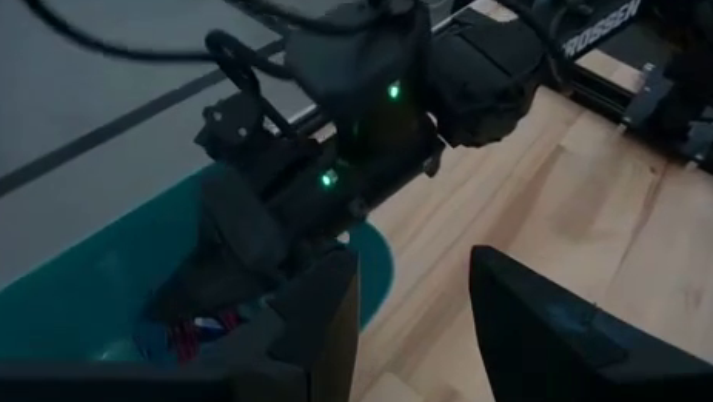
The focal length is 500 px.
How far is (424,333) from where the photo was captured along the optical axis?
0.479 meters

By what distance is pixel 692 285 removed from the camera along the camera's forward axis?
56.3 cm

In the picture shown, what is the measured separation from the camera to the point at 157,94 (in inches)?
73.28

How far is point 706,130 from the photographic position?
2.267ft

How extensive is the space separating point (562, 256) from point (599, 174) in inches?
6.76

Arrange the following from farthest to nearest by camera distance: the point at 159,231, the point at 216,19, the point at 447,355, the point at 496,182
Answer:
the point at 216,19, the point at 496,182, the point at 447,355, the point at 159,231

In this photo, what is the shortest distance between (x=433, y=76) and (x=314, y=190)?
0.098 meters

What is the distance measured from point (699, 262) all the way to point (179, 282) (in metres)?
0.595

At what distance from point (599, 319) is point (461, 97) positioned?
23.6 cm

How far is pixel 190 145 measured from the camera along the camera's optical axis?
1712 mm

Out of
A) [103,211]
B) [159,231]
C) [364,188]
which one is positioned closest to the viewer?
[364,188]

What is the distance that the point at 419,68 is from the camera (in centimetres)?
27.1

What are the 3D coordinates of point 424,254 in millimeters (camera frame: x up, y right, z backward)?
(-58, 74, -539)

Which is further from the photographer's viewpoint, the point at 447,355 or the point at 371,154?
the point at 447,355

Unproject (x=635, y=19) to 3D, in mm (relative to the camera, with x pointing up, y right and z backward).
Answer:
(144, 221, -380)

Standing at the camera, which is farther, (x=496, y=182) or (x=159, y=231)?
(x=496, y=182)

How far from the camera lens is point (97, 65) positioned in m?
1.925

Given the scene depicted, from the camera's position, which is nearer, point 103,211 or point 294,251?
point 294,251

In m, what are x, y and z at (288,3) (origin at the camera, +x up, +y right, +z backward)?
(0.979, -0.334, -2.457)

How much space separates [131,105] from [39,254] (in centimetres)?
64.8

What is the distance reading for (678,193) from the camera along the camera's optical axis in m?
0.666

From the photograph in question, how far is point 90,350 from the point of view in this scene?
0.412 meters

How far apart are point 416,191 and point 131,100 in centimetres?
154.6
